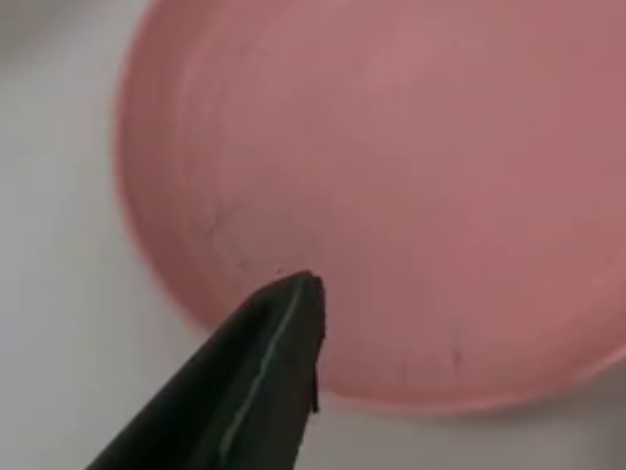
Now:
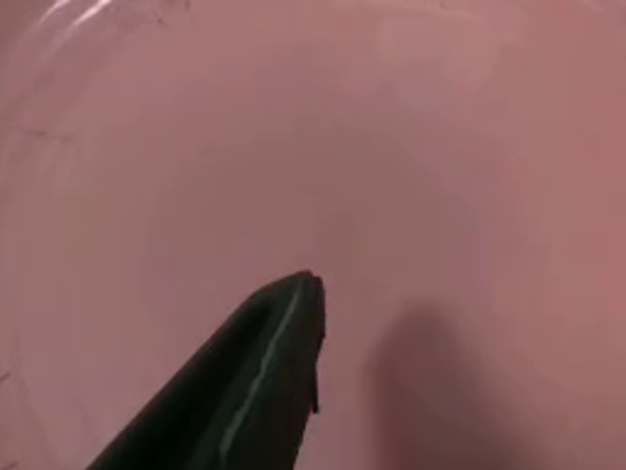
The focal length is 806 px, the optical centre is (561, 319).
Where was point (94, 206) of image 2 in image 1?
[285, 97]
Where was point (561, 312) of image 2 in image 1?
[609, 158]
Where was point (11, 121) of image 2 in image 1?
[225, 40]
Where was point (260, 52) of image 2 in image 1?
out of view
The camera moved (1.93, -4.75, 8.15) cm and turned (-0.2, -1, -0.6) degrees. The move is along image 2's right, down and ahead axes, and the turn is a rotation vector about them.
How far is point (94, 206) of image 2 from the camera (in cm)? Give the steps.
In image 1: (285, 97)
Lens distortion: small
With the camera's turn undone = (285, 97) rotated by (0.2, 1, 0.6) degrees = (303, 92)
Disparity in x = 303 - 94 = 209 px
Pixels from centre = 303 - 561 = -258 px
Depth = (focal length · move right - pixels from centre · move ahead) / disparity = (806 · 1.93 - (-258) · 8.15) / 209 = (1555.58 - (-2102.7)) / 209 = 3658.28 / 209 = 17.5 cm
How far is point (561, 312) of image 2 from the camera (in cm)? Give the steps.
In image 1: (609, 158)
Lens distortion: small
With the camera's turn undone = (609, 158) rotated by (0.2, 1, 0.6) degrees = (625, 155)
Disparity in y = 155 - 312 = -157 px
Pixels from centre = 155 - 319 = -164 px
Depth = (focal length · move down - pixels from centre · move ahead) / disparity = (806 · (-4.75) - (-164) · 8.15) / (-157) = (-3828.5 - (-1336.6)) / (-157) = -2491.9 / (-157) = 15.9 cm
